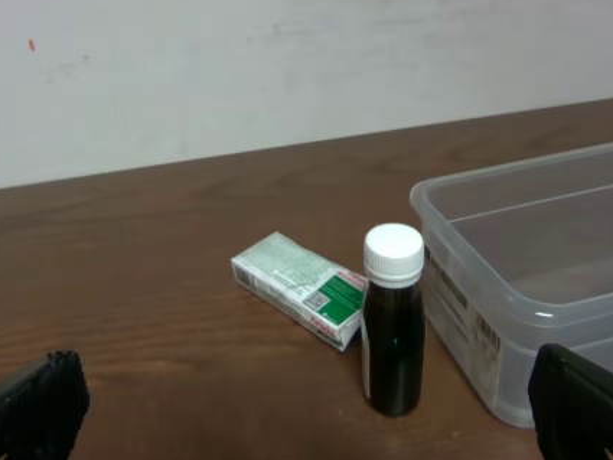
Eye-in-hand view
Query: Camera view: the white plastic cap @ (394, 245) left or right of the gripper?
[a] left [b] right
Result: [b] right
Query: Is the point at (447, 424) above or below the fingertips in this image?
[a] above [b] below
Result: [b] below
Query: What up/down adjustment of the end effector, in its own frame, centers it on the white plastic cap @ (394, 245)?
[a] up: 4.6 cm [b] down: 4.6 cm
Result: [b] down: 4.6 cm
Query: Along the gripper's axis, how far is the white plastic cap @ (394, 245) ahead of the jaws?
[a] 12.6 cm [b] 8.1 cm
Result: [a] 12.6 cm
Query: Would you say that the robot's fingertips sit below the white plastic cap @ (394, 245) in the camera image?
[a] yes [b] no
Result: [a] yes
